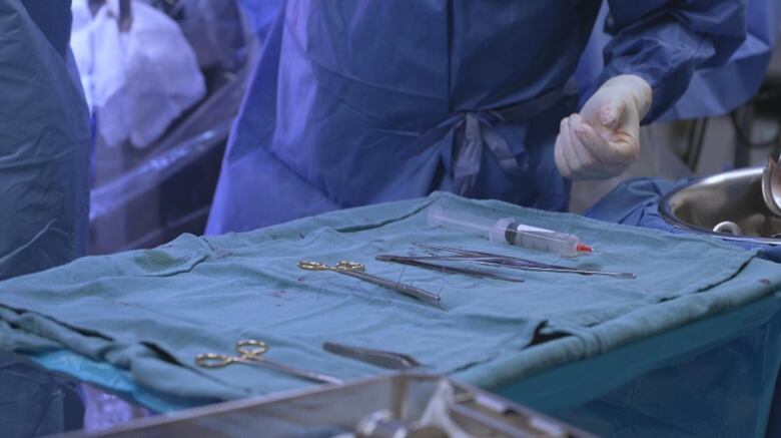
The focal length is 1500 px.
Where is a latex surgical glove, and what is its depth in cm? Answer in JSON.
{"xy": [604, 130], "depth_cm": 155.6}
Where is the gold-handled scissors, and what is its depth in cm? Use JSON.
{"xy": [259, 360], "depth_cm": 111.5}
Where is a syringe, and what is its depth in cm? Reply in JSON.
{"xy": [509, 233], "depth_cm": 147.6}
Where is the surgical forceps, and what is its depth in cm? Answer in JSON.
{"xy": [513, 263], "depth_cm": 138.5}
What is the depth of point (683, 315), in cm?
123.3
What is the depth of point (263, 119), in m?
1.950
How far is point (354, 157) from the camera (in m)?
1.770
